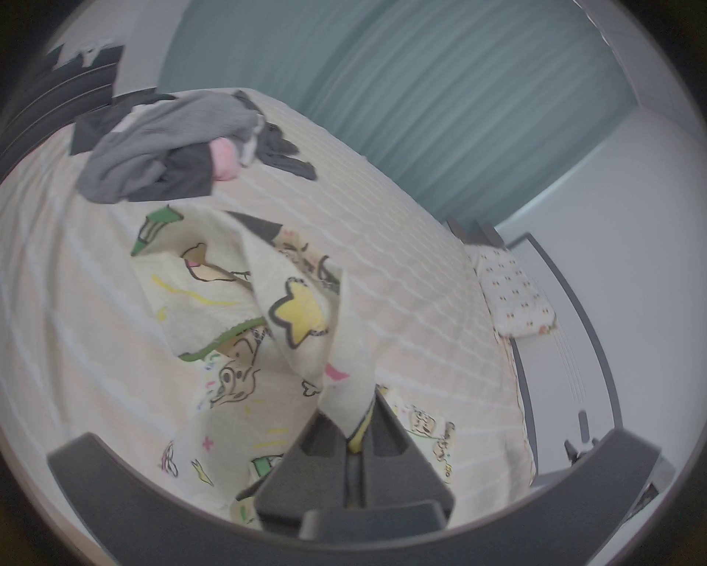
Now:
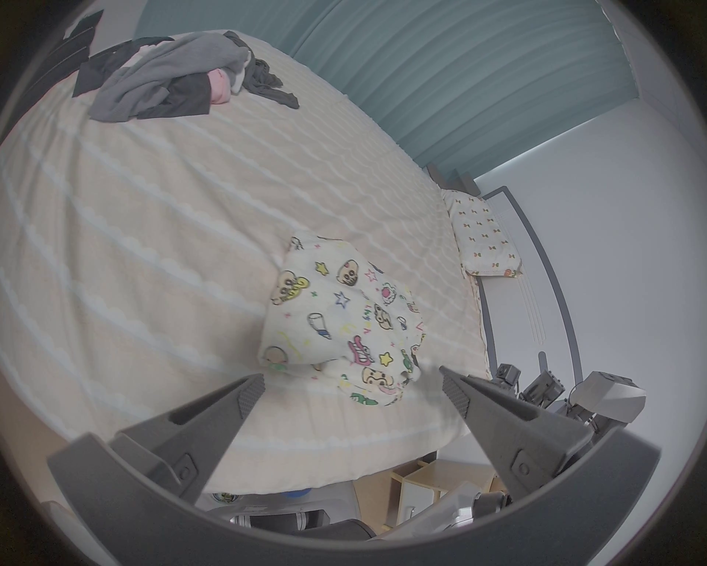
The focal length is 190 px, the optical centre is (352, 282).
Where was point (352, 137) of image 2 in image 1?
[374, 206]
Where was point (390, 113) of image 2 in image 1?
[408, 170]
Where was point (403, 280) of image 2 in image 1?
[439, 379]
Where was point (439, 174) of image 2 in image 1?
[459, 227]
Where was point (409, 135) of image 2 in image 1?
[427, 190]
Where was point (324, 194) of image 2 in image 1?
[350, 293]
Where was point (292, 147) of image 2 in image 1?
[310, 234]
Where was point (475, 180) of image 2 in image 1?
[496, 229]
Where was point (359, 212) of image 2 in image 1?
[390, 306]
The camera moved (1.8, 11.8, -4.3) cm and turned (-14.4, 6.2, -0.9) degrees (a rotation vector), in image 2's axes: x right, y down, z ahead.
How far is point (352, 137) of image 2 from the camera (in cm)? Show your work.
Match in image 1: (374, 206)
Lens distortion: too large to triangulate
Depth by eye ~ 59.1 cm
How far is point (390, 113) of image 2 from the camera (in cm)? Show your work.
Match in image 1: (408, 170)
Lens distortion: too large to triangulate
Depth by eye ~ 105.8 cm
